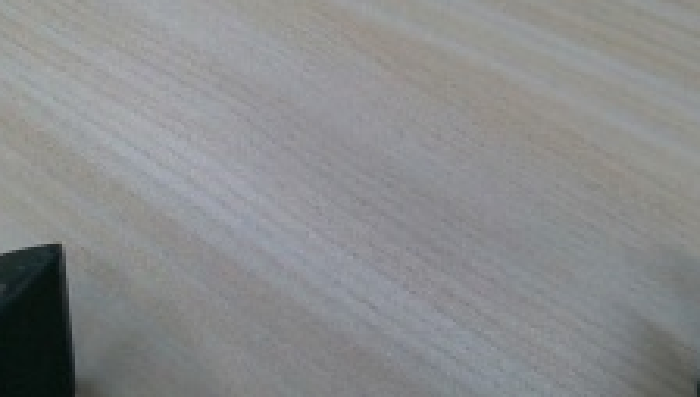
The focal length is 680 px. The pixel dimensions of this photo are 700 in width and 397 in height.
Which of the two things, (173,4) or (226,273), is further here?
(173,4)

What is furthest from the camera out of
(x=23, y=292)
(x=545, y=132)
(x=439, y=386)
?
(x=545, y=132)

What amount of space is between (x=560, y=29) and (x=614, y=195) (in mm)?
37

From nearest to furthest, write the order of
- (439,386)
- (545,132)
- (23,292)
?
(23,292)
(439,386)
(545,132)

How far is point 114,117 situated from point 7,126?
0.062 feet

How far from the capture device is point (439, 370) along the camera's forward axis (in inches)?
3.95

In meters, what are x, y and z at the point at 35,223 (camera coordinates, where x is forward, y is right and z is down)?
(0.109, -0.052, 0.004)

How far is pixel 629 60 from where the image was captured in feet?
0.427

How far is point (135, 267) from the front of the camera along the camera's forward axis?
0.106 m

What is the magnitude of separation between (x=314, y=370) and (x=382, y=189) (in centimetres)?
3.3

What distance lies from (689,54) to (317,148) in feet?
0.239

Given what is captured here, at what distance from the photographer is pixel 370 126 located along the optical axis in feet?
0.396

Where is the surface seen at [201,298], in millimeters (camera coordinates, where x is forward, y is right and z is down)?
(104, -23, 16)

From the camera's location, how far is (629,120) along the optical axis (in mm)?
123

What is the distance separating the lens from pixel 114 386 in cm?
9.7

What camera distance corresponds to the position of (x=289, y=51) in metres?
0.129

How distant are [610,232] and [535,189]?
0.54 inches

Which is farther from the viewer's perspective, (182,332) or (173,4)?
(173,4)

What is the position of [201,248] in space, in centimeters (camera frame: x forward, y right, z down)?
(10.8, -2.4, 0.8)

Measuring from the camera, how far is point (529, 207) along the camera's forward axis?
0.114 meters

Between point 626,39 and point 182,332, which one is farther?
point 626,39

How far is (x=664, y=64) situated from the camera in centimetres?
13.0
